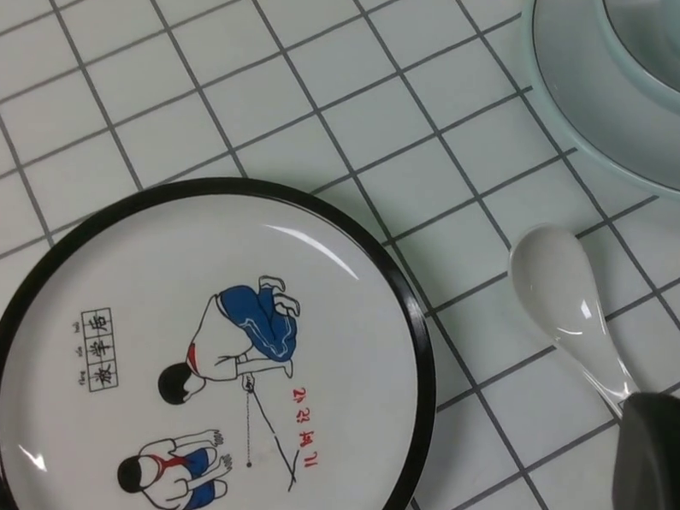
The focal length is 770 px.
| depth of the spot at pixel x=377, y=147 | 38.1 cm |
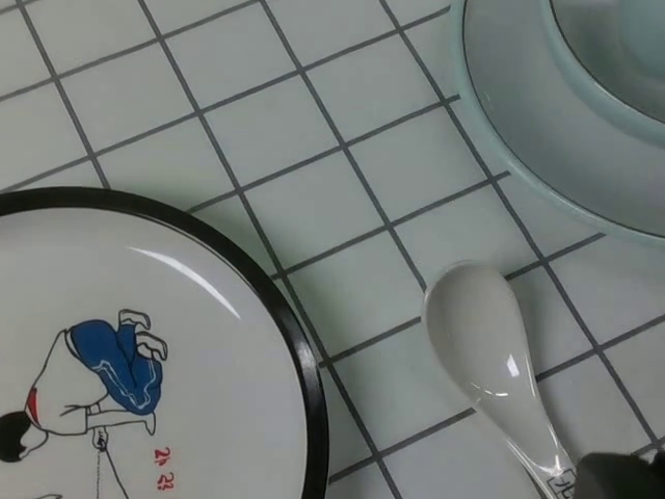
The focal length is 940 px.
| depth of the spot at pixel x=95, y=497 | 32.2 cm |
